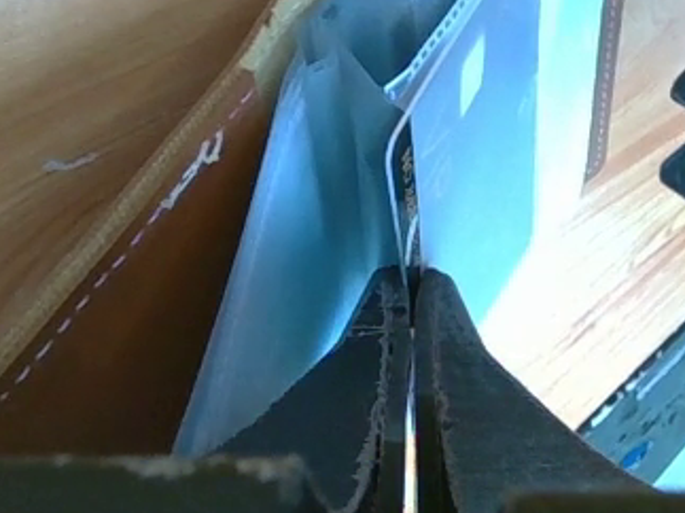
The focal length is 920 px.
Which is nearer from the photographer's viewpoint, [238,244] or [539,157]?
[238,244]

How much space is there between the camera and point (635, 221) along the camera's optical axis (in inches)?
10.93

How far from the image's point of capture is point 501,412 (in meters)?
0.09

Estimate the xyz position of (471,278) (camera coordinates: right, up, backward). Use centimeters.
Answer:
(2.4, -0.4, -16.9)

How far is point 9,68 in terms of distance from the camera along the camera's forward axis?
0.343 ft

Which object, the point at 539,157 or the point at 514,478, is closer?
the point at 514,478

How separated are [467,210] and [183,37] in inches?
2.31

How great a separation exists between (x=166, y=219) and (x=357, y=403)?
0.04 m

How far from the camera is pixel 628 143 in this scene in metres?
0.24

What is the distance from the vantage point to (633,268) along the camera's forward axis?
296 millimetres

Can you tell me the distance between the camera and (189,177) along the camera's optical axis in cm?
11.6

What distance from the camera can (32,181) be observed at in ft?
0.38

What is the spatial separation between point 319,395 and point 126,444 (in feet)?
0.16

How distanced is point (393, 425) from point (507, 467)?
17 mm

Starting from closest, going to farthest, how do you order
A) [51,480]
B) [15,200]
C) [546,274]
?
[51,480], [15,200], [546,274]

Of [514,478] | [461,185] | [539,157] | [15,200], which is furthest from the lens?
[539,157]

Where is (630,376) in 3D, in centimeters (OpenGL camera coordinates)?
(11.5, -4.7, -36.0)

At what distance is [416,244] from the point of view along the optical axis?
13.3cm

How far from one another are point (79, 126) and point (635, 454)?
1.140 feet

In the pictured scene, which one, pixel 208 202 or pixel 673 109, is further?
pixel 673 109

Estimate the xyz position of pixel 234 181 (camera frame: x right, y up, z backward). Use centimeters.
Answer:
(-1.4, 1.0, -11.9)

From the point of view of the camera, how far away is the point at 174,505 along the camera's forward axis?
0.110ft
